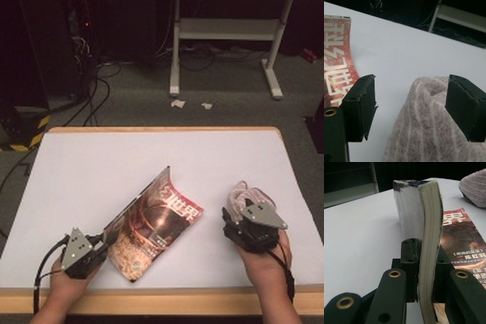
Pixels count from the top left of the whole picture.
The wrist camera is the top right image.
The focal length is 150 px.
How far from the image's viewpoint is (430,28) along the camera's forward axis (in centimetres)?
176.9

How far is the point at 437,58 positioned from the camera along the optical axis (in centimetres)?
35.3

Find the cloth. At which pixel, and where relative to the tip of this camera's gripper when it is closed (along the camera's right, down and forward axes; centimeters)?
(425, 128), offset (1.3, 3.4, 1.3)

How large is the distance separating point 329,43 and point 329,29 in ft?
0.079

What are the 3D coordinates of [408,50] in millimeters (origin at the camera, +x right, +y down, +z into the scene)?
(9, -75, 357)

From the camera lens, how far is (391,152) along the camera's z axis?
13.4 cm

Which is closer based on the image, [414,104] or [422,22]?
[414,104]

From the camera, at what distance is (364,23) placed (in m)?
0.415

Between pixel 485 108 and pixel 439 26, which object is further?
pixel 439 26

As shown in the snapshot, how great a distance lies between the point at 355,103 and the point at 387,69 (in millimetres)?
227

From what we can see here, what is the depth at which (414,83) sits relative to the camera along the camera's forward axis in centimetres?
16.0

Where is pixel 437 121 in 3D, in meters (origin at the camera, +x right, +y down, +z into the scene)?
(0.027, 0.034, 0.124)

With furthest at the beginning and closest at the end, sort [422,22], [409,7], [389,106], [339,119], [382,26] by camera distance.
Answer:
[422,22] → [409,7] → [382,26] → [389,106] → [339,119]

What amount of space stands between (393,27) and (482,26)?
1596mm

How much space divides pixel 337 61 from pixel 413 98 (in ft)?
0.590

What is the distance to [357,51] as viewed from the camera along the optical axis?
31.8 cm

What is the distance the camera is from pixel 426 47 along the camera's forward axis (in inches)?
15.01

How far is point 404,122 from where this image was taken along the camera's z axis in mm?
146
